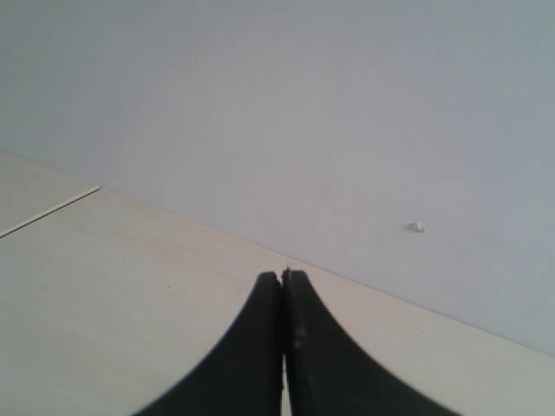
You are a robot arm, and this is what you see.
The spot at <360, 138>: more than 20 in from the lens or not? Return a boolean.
True
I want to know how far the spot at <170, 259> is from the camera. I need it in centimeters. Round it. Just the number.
60
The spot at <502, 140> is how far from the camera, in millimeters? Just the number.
599
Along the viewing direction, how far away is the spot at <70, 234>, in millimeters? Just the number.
575
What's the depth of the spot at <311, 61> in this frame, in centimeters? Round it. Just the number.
60
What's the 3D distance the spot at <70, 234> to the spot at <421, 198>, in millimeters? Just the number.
499
